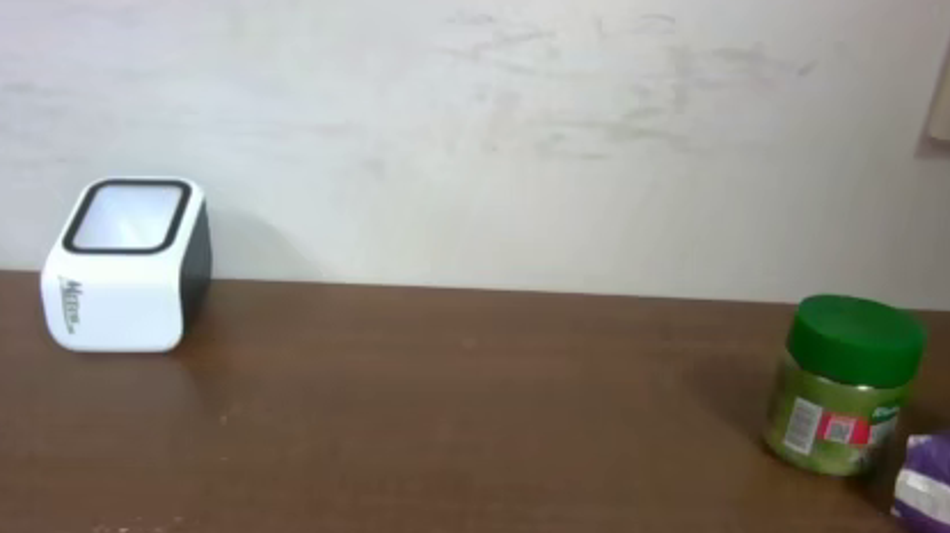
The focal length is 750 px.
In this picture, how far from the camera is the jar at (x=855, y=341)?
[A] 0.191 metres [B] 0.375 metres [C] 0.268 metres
B
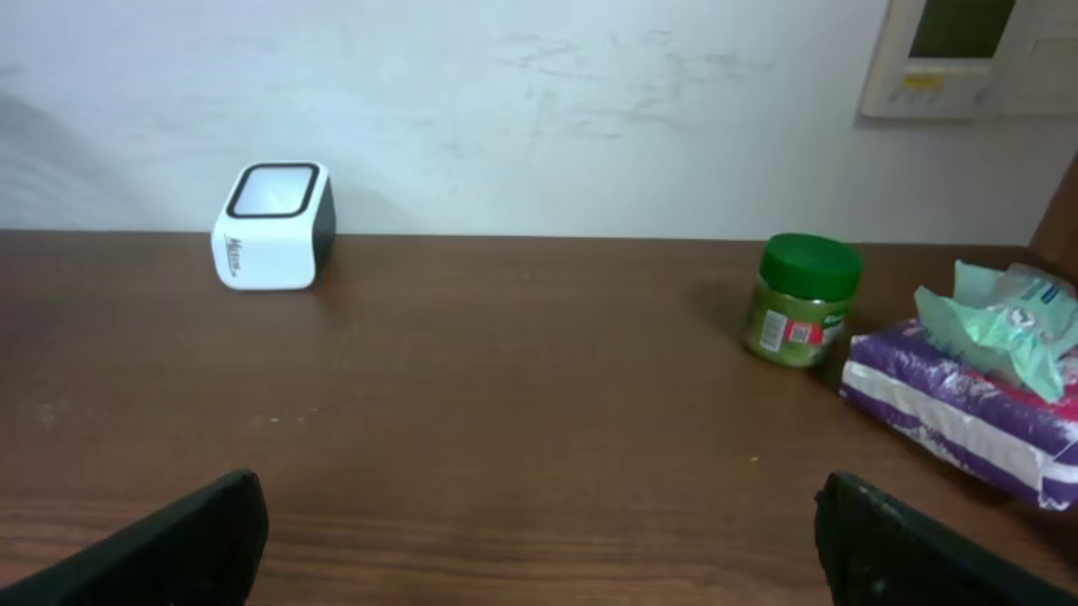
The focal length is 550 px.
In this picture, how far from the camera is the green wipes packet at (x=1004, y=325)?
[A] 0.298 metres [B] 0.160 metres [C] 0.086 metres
A
